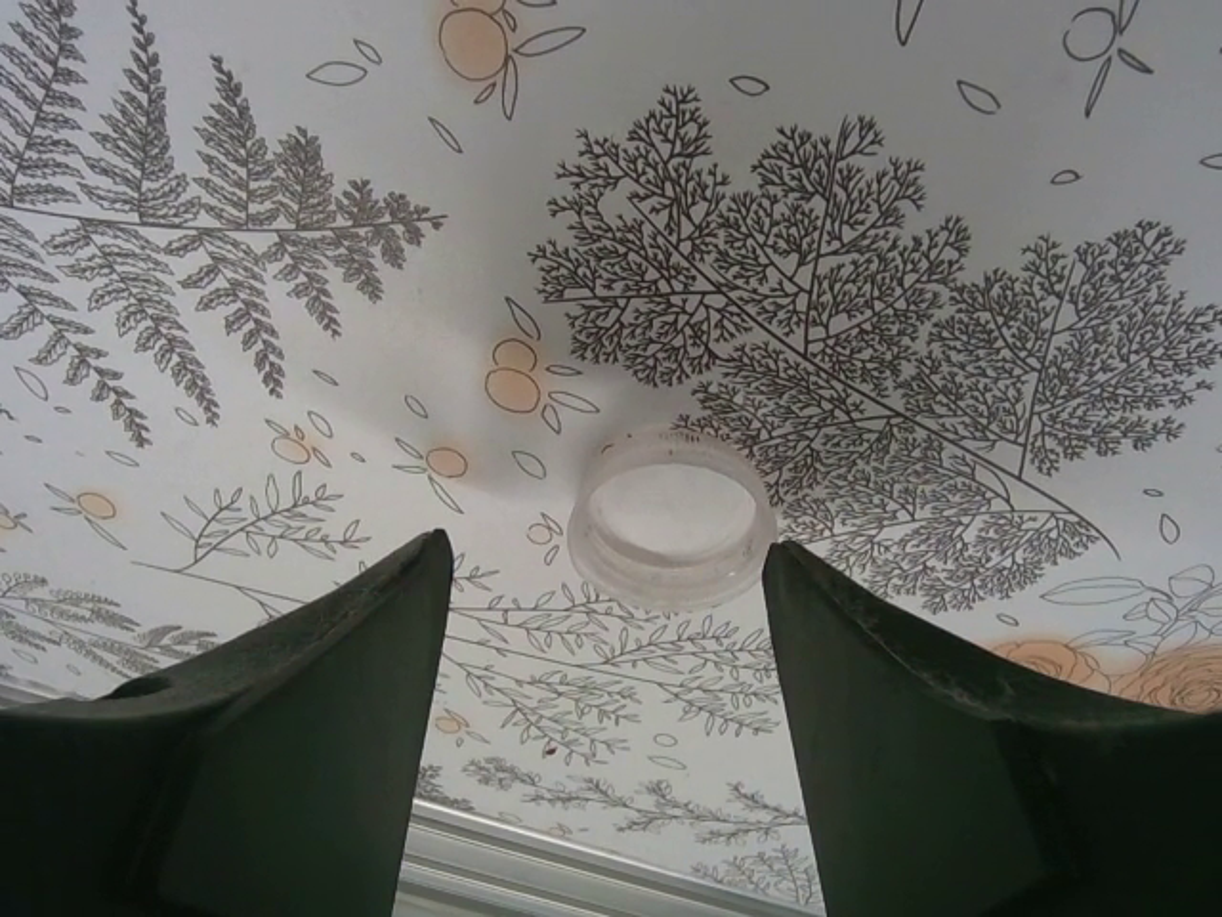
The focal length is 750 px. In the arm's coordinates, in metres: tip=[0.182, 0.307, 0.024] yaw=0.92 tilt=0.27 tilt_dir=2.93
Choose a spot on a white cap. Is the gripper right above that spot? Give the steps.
White cap: pixel (671, 518)
Spot straight below the gripper: (613, 511)
Gap right in the image ≈ 0.012 m
Gap up in the image ≈ -0.001 m
Image right, in the arm's axes = (cos(yaw), sin(yaw)) = (cos(0.92), sin(0.92)) = (0.606, 0.796)
Image up, in the arm's axes = (-sin(yaw), cos(yaw)) = (-0.796, 0.606)
Move = gap right × image right + gap up × image up = 0.012 × (0.606, 0.796) + (-0.001) × (-0.796, 0.606) = (0.008, 0.009) m
Target = tip + move = (0.182, 0.307) + (0.008, 0.009) = (0.190, 0.316) m
Length of the move = √(0.008² + 0.009²) = 0.012 m
Lined up (within 0.02 m)? 0.012 < 0.02, so yes
